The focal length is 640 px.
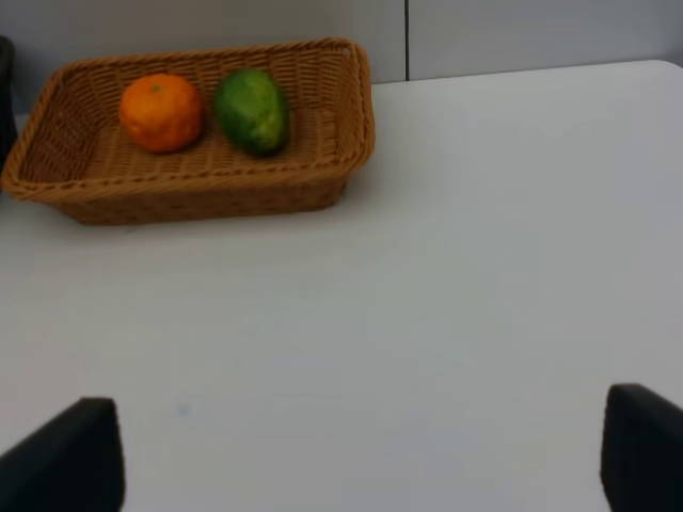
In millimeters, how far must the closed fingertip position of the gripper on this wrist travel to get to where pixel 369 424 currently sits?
285

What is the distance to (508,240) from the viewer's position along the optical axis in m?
0.50

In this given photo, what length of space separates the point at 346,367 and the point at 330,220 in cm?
14.8

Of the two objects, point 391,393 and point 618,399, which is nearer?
point 618,399

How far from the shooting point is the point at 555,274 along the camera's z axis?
46.9 centimetres

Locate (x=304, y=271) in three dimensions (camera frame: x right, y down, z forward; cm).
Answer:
(-2.6, 0.8, 49.1)

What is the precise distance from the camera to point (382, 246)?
19.83 inches

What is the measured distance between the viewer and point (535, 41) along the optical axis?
63.8 cm

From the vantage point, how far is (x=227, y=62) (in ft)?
1.99

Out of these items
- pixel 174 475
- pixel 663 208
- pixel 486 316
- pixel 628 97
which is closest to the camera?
pixel 174 475

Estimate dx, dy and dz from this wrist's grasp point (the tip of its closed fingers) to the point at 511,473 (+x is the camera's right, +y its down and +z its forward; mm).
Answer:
(93, 90, 247)

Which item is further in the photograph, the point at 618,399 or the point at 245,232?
the point at 245,232

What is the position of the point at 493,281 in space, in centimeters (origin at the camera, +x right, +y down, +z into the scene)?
(11.3, 1.5, 47.0)

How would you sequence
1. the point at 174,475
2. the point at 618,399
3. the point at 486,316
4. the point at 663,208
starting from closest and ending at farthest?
the point at 618,399 < the point at 174,475 < the point at 486,316 < the point at 663,208

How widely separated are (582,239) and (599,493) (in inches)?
7.97

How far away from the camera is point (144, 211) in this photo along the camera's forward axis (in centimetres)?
51.6

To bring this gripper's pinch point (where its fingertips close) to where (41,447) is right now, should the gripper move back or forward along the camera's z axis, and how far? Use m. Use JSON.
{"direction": "back", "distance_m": 0.023}

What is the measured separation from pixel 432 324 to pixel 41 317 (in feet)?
0.94

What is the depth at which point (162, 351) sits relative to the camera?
1.473ft

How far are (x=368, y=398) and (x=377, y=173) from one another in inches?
9.01

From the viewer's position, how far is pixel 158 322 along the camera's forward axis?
1.535ft

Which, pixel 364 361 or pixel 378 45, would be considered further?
pixel 378 45

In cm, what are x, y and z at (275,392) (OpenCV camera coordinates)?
(-4.1, 8.5, 41.7)

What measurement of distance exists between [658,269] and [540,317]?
0.10 m

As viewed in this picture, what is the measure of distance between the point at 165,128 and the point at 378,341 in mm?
285

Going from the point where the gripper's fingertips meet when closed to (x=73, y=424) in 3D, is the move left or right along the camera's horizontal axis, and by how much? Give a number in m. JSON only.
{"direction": "left", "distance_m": 0.047}

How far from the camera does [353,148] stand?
487 mm
